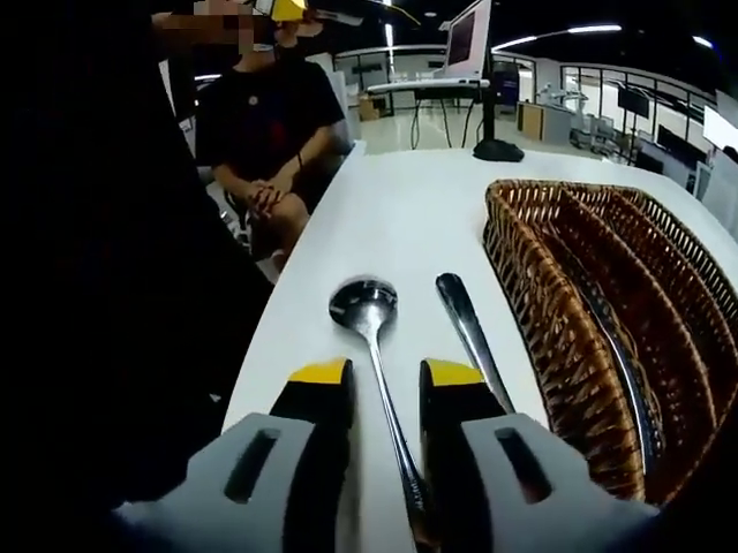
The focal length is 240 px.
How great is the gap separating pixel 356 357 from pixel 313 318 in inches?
1.78

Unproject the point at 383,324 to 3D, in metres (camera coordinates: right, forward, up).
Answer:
(0.001, 0.149, -0.042)

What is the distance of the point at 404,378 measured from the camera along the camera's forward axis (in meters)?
0.118

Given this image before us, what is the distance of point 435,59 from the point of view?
4.559 meters

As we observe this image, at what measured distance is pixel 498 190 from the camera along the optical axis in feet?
0.597

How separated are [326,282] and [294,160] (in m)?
0.592

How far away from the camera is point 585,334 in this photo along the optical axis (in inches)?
2.74

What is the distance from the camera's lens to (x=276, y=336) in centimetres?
14.8

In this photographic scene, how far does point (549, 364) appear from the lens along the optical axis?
9.3 centimetres

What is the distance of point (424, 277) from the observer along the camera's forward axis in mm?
178

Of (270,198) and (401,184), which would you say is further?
(270,198)

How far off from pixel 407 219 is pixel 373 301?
12.5 centimetres

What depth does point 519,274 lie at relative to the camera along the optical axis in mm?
133

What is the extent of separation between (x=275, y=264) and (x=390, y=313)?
0.557 metres

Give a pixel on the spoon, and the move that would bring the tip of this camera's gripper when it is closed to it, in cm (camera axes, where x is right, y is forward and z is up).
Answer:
(374, 351), offset (-1.5, -0.3, 0.4)

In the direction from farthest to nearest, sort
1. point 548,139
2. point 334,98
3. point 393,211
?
point 548,139, point 334,98, point 393,211

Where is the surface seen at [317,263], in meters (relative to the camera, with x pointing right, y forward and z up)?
(-0.056, 0.208, -0.006)

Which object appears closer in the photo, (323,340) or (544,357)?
(544,357)
